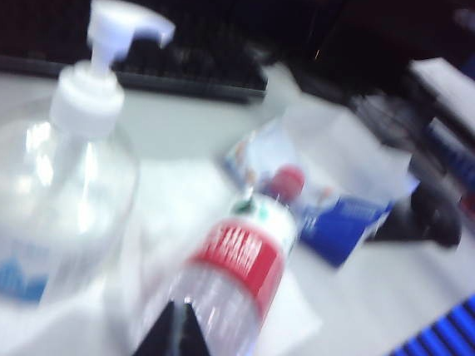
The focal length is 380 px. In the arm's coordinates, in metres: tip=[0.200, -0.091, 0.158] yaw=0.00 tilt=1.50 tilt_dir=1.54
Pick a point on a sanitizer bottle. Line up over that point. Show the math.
Sanitizer bottle: pixel (51, 190)
Spot straight below the gripper: below the picture
Offset right in the picture ~ -0.052 m
Offset up in the picture ~ 0.080 m
Picture right, in the arm's axes = (cos(yaw), sin(yaw)) = (cos(0.00), sin(0.00)) = (1.000, 0.000)
Picture up, in the arm's axes = (-sin(yaw), cos(yaw)) = (0.000, 1.000)
Move = offset right * picture right + offset up * picture up = -0.052 * (1.000, 0.000) + 0.080 * (0.000, 1.000) = (-0.052, 0.080) m
Target = tip + move = (0.200, -0.091) + (-0.052, 0.080) = (0.148, -0.011) m
Distance to move = sqrt((-0.052)**2 + 0.080**2) = 0.095 m
Lined up already (within 0.02 m)? 0.095 >= 0.02, so no
